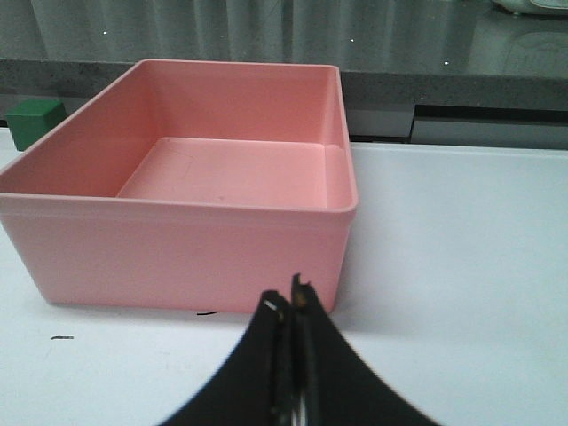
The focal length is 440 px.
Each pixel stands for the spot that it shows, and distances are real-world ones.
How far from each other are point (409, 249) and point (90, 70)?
1.450ft

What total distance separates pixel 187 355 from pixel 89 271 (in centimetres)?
9.0

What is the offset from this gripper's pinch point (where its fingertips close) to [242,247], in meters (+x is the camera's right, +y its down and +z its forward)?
(-0.028, -0.003, 0.167)

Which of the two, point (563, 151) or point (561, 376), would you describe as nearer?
point (561, 376)

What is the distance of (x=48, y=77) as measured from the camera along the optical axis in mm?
565

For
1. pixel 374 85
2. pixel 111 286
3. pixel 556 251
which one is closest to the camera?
pixel 111 286

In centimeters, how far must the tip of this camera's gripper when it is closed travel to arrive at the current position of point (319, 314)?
2.2

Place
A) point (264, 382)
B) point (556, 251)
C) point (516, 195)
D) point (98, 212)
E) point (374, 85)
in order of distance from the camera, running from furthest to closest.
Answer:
1. point (374, 85)
2. point (516, 195)
3. point (556, 251)
4. point (98, 212)
5. point (264, 382)

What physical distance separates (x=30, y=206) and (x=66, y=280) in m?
0.066

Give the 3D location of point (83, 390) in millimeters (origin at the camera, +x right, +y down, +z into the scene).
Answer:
(-122, 116, 273)

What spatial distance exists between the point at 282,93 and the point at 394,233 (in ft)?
0.755

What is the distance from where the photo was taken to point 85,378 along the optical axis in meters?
0.280

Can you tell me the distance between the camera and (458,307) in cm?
33.6

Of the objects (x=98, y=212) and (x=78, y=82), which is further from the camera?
(x=78, y=82)

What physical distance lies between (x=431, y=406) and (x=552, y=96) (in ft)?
1.422

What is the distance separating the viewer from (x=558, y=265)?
0.379 m

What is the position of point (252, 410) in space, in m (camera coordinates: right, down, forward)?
(-0.004, 0.030, 0.065)

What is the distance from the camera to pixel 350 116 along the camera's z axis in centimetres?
58.0

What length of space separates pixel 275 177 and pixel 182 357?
0.248m

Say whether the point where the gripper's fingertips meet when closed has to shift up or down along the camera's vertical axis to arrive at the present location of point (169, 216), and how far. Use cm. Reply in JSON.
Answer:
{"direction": "up", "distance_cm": 2.4}

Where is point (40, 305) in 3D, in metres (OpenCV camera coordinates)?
(-0.181, 0.077, 0.332)

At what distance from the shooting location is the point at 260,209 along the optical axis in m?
0.265

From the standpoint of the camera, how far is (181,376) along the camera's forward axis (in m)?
0.282

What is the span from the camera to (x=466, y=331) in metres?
0.317

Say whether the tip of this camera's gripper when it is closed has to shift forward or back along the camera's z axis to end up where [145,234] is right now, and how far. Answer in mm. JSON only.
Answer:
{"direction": "forward", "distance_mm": 166}

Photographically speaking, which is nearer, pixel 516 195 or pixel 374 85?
pixel 516 195

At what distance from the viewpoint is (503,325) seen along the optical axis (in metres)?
0.322
